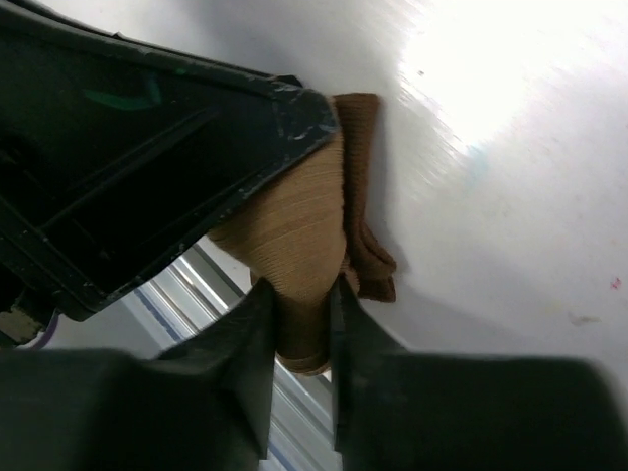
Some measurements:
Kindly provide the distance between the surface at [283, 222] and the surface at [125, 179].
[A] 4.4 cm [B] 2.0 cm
[A]
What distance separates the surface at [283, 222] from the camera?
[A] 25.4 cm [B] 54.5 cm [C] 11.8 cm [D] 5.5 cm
[C]
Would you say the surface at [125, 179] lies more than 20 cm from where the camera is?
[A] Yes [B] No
[B]
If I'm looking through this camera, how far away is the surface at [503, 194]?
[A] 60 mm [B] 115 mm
[B]
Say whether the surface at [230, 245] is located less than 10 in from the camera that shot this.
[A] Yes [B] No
[A]
